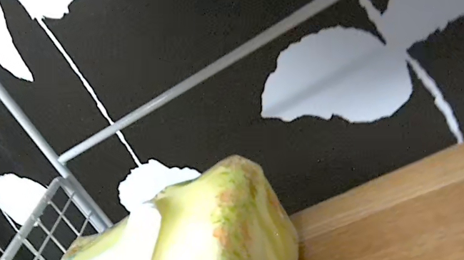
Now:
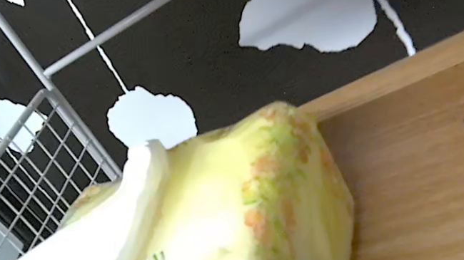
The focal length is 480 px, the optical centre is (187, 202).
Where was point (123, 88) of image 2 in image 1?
[136, 162]
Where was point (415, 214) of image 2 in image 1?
out of view
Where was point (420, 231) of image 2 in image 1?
out of view
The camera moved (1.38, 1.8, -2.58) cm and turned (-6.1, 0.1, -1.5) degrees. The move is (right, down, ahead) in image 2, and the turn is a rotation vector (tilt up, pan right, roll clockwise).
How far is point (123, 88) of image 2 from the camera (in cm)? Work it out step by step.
Match in image 1: (136, 162)
Lens distortion: small, but non-square pixels can throw off triangulation
Estimated depth ≈ 41.0 cm
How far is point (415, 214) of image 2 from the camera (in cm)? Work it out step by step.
Match in image 1: out of view, so can't triangulate
Estimated depth ≈ 14.0 cm
